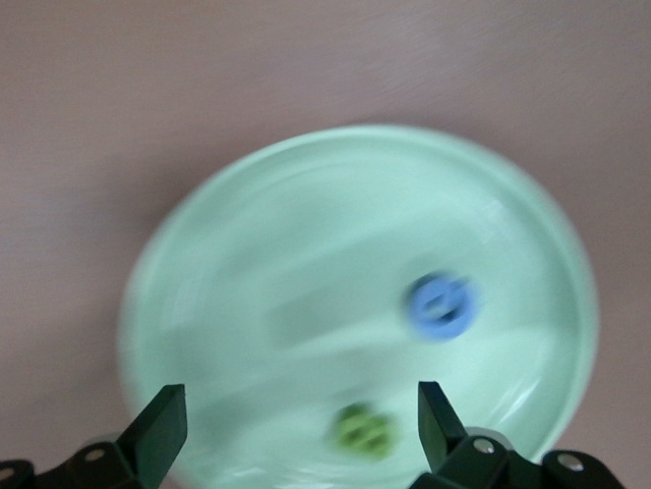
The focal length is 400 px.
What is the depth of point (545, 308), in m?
0.172
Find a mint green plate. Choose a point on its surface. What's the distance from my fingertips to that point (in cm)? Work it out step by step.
Where the fingertips would meet: at (301, 389), depth ~ 16.4 cm
Mint green plate: at (305, 224), depth ~ 17.1 cm
Forward = object depth - fingertip depth = 17.1 - 16.4 = 0.7 cm
Right of the fingertips ~ 0.1 cm
Down from the fingertips ~ -6.9 cm
Distance = sqrt(forward**2 + right**2 + down**2) = sqrt(0.7**2 + 0.1**2 + (-6.9)**2) = 6.9 cm
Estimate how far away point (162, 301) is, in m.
0.167
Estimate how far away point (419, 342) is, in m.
0.190
